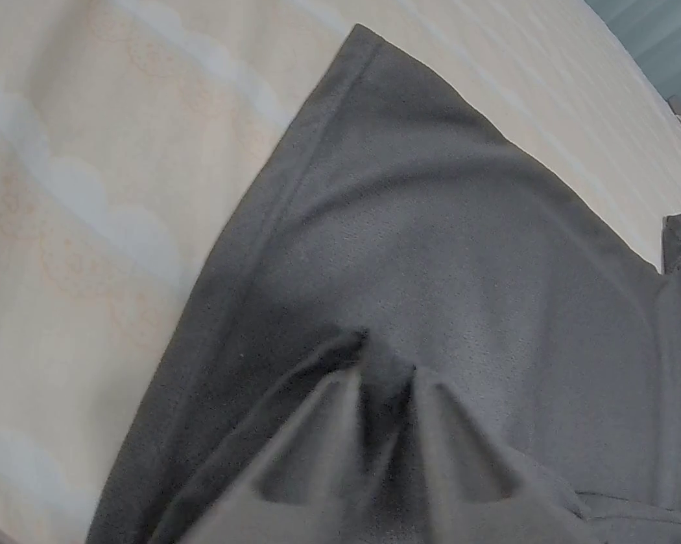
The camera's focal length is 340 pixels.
sensor-to-point (x=216, y=30) distance (inches) ... 5
camera range to point (x=116, y=280) (inches) ... 4
sensor-to-point (x=417, y=149) distance (inches) ... 6
point (x=498, y=186) distance from viewpoint (inches) ... 6
point (x=556, y=256) range from camera (inches) ... 7
estimated depth of point (x=183, y=252) (inches) ... 4
depth reading for point (x=368, y=188) (inches) ... 5
